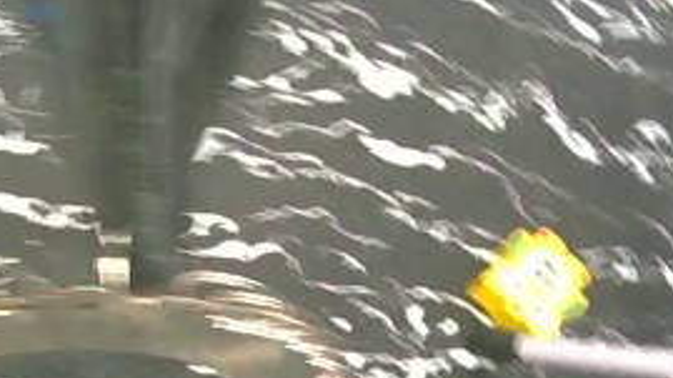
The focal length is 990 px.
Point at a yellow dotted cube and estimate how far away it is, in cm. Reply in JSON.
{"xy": [534, 281], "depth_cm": 57.0}
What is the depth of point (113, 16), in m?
0.164
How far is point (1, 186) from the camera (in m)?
0.480
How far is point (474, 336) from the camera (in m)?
0.561
